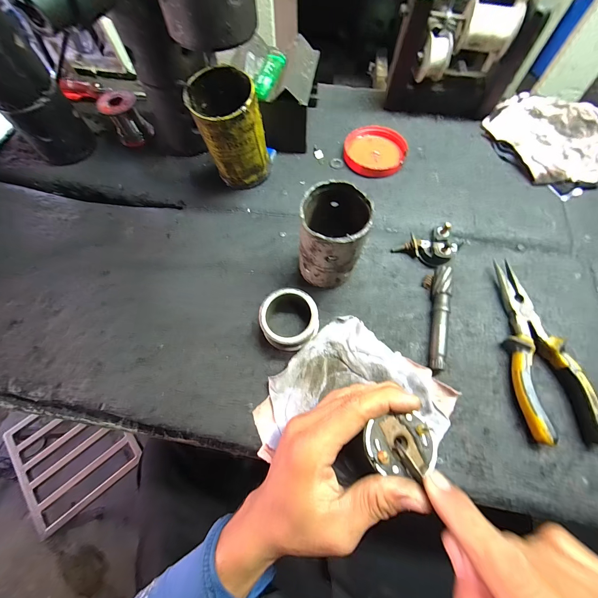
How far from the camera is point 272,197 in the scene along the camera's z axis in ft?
1.27

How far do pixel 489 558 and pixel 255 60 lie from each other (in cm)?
52.3

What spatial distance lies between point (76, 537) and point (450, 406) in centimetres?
126.5

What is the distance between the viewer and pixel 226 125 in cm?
29.1

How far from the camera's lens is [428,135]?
1.428ft

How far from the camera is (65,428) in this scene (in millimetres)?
908

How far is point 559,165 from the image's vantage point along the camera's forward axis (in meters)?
0.39

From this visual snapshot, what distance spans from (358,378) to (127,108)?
18.87 inches

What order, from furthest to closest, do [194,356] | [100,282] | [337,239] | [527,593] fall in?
[100,282] > [194,356] > [337,239] > [527,593]

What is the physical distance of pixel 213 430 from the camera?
27.6 cm

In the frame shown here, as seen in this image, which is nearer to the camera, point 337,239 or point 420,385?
point 337,239

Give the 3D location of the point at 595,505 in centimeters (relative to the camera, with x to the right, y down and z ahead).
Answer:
(25.9, 18.1, 24.1)

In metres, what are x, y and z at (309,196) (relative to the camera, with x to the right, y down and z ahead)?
(0.009, -0.094, 0.253)

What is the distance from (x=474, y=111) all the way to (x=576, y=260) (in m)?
0.27

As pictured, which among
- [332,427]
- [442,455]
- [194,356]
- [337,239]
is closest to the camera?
[332,427]

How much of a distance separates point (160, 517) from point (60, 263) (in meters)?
0.41

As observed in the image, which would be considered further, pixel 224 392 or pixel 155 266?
pixel 155 266

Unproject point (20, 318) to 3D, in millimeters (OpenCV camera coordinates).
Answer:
(-338, 24, 334)

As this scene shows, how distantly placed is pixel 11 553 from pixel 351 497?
1.41m

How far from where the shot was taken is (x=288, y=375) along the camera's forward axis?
11.42 inches

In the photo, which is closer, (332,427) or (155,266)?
(332,427)

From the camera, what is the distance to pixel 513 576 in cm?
12.2

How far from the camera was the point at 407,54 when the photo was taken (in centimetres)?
38.5
